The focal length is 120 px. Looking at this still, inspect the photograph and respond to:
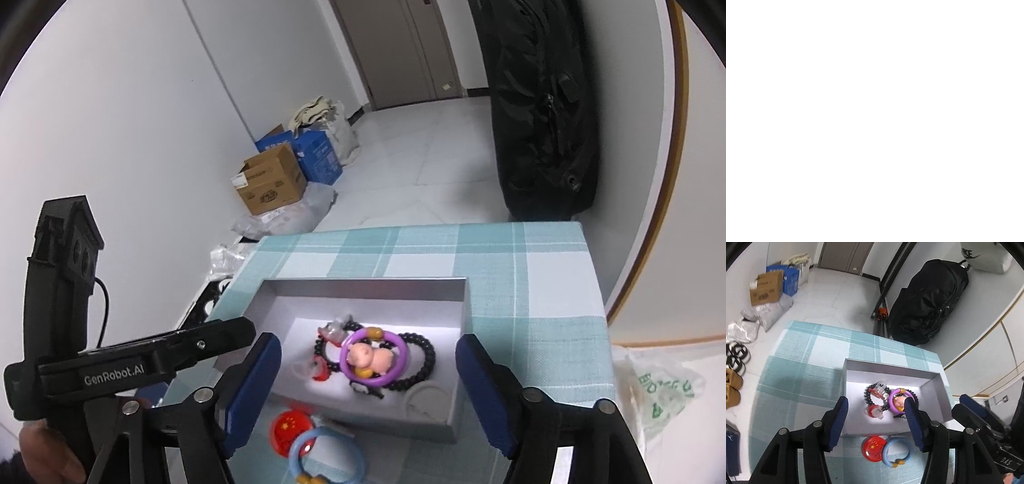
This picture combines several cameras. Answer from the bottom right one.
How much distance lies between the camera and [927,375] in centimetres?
22.2

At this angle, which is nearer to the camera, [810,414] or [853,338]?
[810,414]

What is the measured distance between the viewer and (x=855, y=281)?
1625 mm

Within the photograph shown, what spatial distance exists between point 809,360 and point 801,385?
50mm

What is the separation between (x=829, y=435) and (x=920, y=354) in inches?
12.98

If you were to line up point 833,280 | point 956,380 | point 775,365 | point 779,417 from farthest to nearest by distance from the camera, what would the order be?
point 833,280
point 956,380
point 775,365
point 779,417

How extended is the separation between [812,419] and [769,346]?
0.75 meters

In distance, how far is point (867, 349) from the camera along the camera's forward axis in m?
0.27

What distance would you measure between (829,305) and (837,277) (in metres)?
0.98

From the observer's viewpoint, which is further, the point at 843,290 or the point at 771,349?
the point at 843,290

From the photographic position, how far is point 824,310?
952 mm

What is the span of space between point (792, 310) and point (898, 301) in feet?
2.86

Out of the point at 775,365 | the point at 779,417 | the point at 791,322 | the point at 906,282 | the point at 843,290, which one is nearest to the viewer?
the point at 779,417

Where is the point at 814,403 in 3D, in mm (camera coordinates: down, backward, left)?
(61, -165, 92)

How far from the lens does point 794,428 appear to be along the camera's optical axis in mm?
130

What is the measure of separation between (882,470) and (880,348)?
252mm

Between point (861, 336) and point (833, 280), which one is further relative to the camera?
point (833, 280)

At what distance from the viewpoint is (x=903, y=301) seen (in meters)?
0.51

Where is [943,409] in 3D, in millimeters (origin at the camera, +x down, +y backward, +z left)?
(83, -192, -127)

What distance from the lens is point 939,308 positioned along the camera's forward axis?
14.44 inches

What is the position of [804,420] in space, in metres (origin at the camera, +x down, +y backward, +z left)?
(0.081, -0.144, 0.102)

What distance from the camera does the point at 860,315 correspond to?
1096mm

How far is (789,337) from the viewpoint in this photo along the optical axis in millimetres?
209
